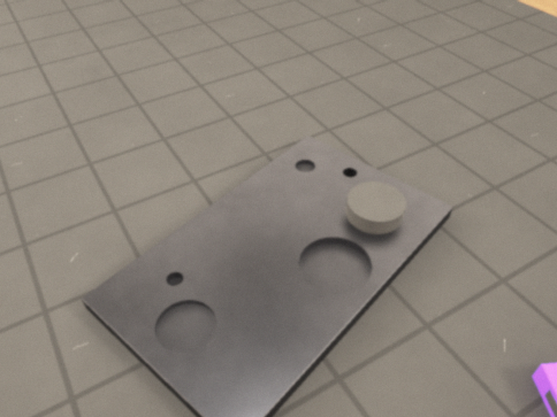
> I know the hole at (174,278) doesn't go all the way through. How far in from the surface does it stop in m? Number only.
0.005
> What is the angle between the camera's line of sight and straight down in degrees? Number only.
46
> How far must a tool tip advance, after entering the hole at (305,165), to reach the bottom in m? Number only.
0.004
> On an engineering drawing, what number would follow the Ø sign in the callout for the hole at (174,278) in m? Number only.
0.010
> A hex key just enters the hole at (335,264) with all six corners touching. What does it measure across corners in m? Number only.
0.043
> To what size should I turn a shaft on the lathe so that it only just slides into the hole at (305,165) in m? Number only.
0.014
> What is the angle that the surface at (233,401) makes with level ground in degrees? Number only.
0
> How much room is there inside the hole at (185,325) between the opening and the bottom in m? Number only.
0.004
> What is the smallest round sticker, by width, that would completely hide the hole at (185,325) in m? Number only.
0.032
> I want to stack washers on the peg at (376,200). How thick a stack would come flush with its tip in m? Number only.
0.011
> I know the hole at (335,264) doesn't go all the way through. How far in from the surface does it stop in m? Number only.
0.006
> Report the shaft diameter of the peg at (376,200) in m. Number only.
0.037
